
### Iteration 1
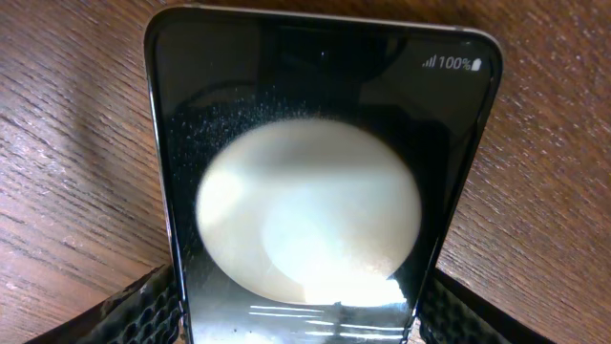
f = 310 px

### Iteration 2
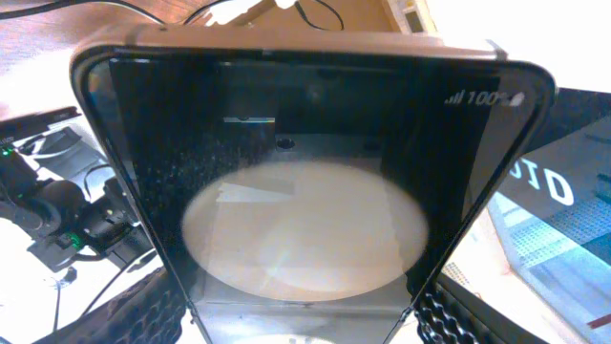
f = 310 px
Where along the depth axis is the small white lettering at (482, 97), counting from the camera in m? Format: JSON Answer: {"result_m": 0.052}
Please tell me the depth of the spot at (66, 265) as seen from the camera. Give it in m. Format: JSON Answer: {"result_m": 0.466}
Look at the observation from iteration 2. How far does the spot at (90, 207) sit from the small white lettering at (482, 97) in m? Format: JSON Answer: {"result_m": 0.560}
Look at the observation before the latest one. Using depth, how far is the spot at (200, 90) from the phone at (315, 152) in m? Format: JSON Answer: {"result_m": 0.028}
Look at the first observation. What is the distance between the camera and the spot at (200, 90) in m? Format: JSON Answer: {"result_m": 0.066}
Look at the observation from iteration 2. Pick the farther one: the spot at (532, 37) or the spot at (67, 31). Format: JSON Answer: {"result": "spot at (532, 37)"}
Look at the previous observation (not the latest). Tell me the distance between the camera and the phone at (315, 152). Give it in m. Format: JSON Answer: {"result_m": 0.069}
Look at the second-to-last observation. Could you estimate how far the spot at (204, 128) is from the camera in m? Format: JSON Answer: {"result_m": 0.069}
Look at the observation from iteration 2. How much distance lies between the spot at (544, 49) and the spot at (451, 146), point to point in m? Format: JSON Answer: {"result_m": 0.537}
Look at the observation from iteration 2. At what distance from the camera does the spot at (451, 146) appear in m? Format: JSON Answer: {"result_m": 0.060}
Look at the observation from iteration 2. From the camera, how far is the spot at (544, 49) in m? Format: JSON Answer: {"result_m": 0.451}
